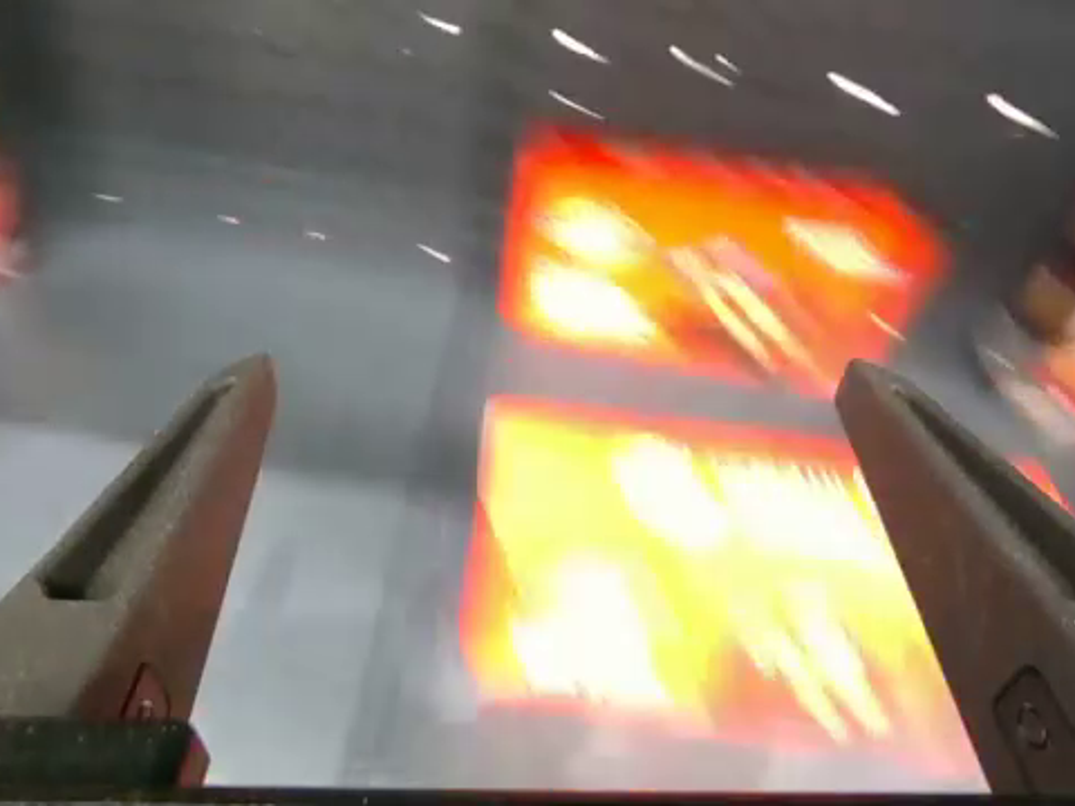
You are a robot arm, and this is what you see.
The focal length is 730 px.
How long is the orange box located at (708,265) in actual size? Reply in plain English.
Around 22.2 cm long.

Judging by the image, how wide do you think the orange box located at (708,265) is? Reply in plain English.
I'd say 10.8 cm.

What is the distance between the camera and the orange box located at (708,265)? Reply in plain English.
Somewhere near 36.5 cm.

